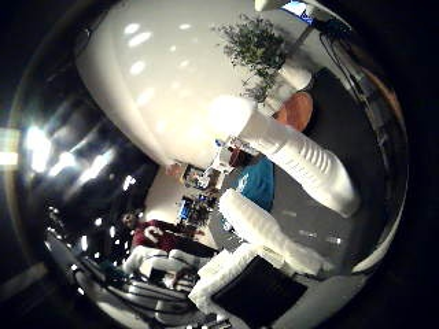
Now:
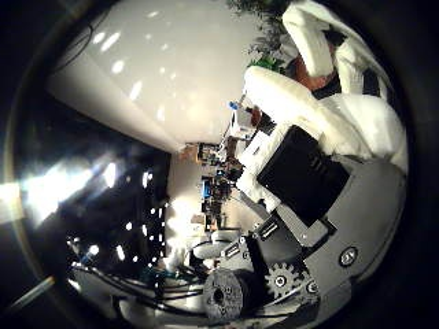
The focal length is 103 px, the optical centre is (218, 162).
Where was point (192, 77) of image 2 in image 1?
[192, 107]
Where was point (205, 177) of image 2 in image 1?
[186, 198]
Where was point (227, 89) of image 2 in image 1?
[219, 125]
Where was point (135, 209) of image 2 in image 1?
[110, 206]
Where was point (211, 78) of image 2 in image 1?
[208, 113]
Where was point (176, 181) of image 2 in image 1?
[156, 194]
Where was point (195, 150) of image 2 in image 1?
[182, 169]
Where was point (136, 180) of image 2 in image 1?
[119, 180]
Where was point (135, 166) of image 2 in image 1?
[121, 166]
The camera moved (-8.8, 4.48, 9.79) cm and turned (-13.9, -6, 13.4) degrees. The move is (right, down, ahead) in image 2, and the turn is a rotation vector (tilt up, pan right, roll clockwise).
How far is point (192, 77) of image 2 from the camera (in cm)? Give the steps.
Match in image 1: (192, 107)
Lens distortion: too large to triangulate
Depth ≈ 71.0 cm
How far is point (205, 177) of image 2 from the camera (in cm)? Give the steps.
Match in image 1: (186, 198)
Lens distortion: small
With the camera's turn undone = (186, 198) rotated by (13.9, 6, -13.4) degrees = (205, 176)
Shift in y = 176 - 177 = -1 px, too small to triangulate
Depth ≈ 549.7 cm
